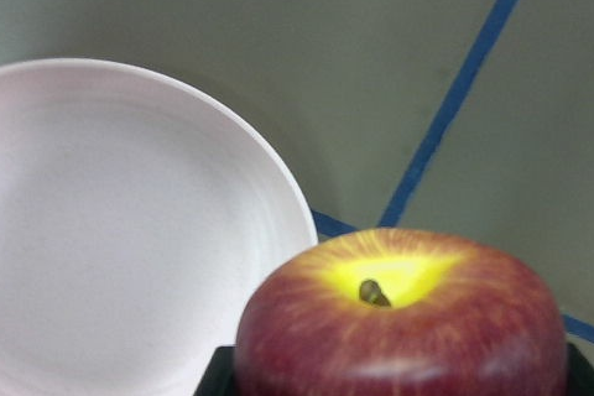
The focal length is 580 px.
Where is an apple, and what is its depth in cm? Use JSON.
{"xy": [400, 353], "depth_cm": 10.6}
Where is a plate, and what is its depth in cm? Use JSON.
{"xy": [120, 210], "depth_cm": 26.8}
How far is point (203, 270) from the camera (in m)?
0.284
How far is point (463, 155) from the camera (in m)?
0.298
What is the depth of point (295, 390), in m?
0.109
